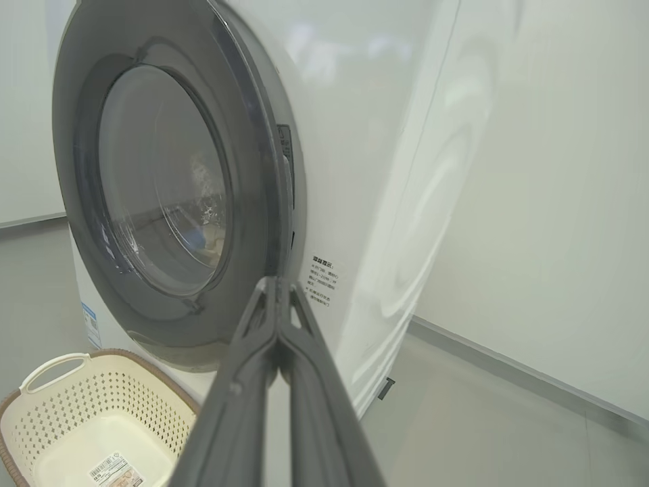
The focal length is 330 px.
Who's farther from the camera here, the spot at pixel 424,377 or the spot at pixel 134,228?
the spot at pixel 424,377
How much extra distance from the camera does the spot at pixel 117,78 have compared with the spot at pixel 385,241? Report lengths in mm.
76 millimetres
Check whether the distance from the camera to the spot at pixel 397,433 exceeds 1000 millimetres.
no
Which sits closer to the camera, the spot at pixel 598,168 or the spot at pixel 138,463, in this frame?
the spot at pixel 138,463
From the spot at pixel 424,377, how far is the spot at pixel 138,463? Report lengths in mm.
688 millimetres
